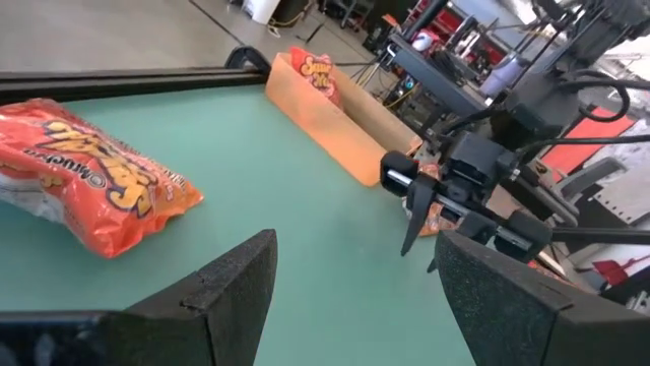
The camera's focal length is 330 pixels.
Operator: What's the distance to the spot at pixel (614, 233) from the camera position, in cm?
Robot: Approx. 56 cm
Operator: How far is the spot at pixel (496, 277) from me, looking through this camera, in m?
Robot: Approx. 0.07 m
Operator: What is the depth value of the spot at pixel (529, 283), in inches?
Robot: Approx. 3 in
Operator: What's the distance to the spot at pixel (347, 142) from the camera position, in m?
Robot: Approx. 0.49 m
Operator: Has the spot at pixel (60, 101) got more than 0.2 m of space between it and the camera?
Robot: Yes
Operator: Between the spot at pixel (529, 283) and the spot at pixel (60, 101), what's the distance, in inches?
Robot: Approx. 14 in
